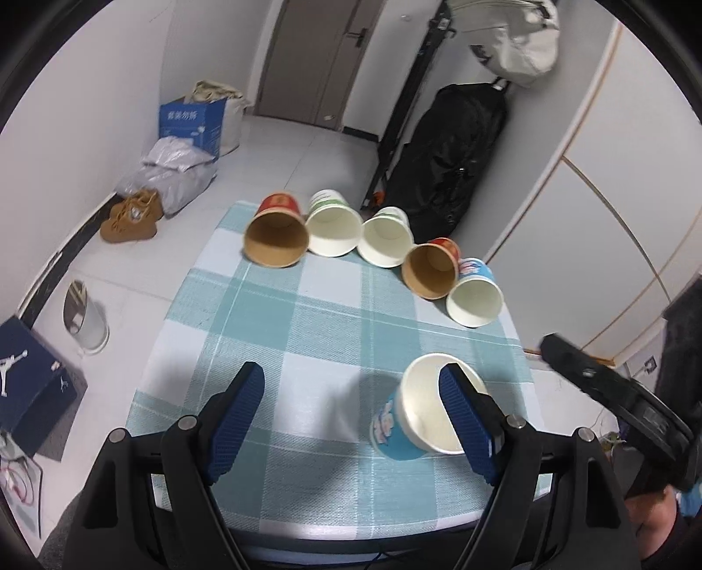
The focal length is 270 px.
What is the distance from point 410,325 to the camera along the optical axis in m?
0.306

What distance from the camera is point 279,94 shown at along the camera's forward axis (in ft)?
6.390

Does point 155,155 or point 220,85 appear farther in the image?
point 220,85

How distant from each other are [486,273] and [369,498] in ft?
0.961

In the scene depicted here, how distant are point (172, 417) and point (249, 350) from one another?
93 mm

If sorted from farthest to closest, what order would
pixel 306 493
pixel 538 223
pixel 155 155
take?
pixel 155 155 → pixel 538 223 → pixel 306 493

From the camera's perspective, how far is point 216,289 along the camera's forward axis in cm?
25.5

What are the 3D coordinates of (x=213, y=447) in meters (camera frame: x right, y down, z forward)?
(-0.039, 0.042, 0.061)

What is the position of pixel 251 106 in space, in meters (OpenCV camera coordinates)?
(-0.944, -1.838, 1.975)

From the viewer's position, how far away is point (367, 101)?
200.9 centimetres

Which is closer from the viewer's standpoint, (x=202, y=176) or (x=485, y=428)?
(x=485, y=428)

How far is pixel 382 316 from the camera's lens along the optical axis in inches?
11.92

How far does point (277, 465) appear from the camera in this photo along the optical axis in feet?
0.555

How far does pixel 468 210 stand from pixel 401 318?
1.484 feet

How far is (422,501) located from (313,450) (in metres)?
0.104

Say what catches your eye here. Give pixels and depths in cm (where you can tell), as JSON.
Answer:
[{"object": "blue paper cup", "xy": [417, 416]}, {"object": "checked table", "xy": [316, 333], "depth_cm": 26.2}, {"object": "black bag", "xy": [443, 153], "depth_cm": 49.7}]

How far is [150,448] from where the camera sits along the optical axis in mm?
56

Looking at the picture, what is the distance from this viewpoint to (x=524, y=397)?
277mm
